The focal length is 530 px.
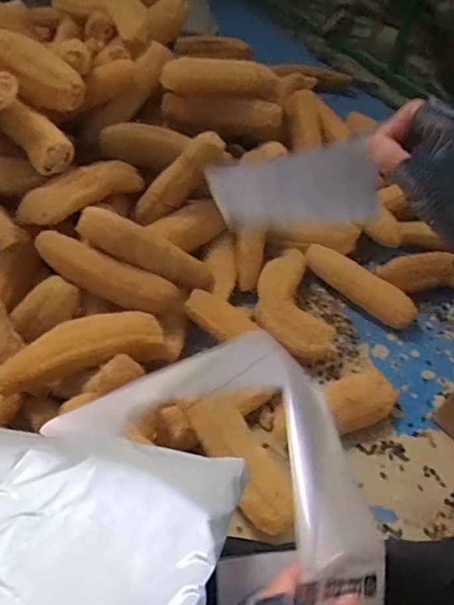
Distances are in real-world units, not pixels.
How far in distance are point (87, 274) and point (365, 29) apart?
130.3cm

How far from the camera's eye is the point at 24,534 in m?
0.276

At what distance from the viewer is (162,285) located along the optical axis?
914 millimetres

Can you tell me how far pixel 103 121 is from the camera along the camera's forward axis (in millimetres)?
1093

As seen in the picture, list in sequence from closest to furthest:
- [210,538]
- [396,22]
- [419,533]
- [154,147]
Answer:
[210,538] < [419,533] < [154,147] < [396,22]

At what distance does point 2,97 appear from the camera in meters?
0.840

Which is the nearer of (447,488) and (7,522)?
(7,522)

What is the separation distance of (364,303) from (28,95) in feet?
2.438

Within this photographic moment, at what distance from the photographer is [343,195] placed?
413 millimetres

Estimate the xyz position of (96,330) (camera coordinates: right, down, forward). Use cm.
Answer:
(-19.7, 4.1, 79.6)

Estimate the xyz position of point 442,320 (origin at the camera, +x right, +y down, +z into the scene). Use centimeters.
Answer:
(43.3, 3.6, 105.8)

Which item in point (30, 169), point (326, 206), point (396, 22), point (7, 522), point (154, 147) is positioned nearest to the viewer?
point (7, 522)

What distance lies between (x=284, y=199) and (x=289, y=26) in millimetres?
2034

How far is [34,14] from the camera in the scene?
1461 millimetres

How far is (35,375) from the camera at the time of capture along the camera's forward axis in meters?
0.752

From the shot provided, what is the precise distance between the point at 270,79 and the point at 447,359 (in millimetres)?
723

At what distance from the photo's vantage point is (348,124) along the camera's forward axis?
1265 mm

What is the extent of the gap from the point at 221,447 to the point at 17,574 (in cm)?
52.0

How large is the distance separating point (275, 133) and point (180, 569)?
1.011 meters

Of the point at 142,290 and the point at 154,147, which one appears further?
the point at 154,147

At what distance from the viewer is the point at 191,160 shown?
967mm

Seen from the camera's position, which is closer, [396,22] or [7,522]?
[7,522]

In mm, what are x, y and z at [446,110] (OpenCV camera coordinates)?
(152, -133, 360)
